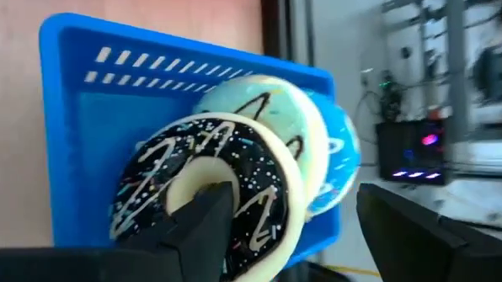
### Trimming the image from the top edge downward, which of the pale blue donut near (x=296, y=119) or the dark-iced donut near (x=248, y=182) stays visible longer?
the dark-iced donut

### From the middle of the image, which direction, left or right, should a sideways sweep go so that it meets the blue basket near (x=81, y=119) on its way to the border?
left

### Suppose the picture is drawn on a screen starting at its top row. Which shows up first, the pale blue donut near (x=296, y=119) or the dark-iced donut near (x=248, y=182)?
the pale blue donut

